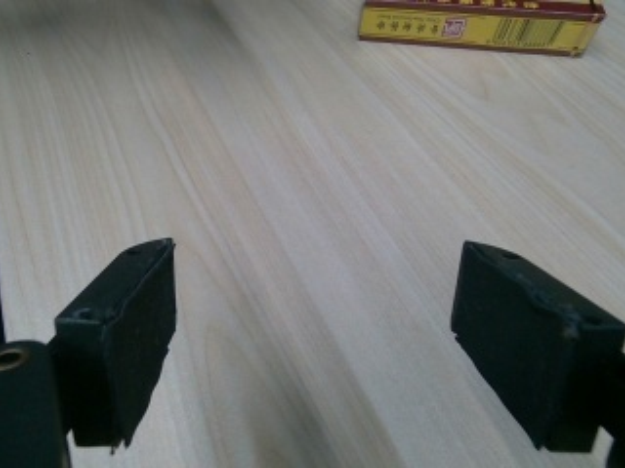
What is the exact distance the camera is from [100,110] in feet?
0.678

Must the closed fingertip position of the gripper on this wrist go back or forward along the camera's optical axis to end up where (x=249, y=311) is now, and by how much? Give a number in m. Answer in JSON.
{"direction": "forward", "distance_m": 0.040}

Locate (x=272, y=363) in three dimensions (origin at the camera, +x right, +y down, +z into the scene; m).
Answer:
(-0.014, 0.044, 0.143)

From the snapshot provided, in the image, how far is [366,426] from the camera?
5.30 inches

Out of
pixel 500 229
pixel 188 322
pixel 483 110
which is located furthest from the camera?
pixel 483 110

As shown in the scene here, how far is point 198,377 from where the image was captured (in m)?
0.139

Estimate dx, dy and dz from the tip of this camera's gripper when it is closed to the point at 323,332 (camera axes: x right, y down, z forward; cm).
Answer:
(0.5, 2.8, 3.8)

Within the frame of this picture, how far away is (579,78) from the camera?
23.3 cm

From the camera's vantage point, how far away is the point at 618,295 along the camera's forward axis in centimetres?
16.4

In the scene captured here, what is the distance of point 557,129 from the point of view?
211 mm

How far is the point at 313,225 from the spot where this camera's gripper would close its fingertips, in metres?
0.063

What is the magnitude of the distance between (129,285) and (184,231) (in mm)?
99

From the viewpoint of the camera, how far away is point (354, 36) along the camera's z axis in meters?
0.248

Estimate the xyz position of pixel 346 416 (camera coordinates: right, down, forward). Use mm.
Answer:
(11, 58, 136)

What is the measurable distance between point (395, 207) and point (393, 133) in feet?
0.144

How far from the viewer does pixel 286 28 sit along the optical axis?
0.823ft

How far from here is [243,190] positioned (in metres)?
0.183

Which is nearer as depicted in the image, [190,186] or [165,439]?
[165,439]

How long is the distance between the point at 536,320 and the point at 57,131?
214 millimetres

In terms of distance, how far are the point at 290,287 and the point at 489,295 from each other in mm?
84

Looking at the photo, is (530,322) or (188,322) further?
(188,322)

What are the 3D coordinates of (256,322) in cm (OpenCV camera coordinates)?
(-2.0, 3.2, 15.1)

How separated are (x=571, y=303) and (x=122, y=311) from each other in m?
0.074

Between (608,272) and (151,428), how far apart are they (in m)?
0.173

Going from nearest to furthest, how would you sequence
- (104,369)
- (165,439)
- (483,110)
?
(104,369) < (165,439) < (483,110)

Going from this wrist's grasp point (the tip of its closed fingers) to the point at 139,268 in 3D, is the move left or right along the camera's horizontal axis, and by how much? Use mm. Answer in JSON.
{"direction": "left", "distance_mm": 32}

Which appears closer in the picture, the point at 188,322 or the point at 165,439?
the point at 165,439
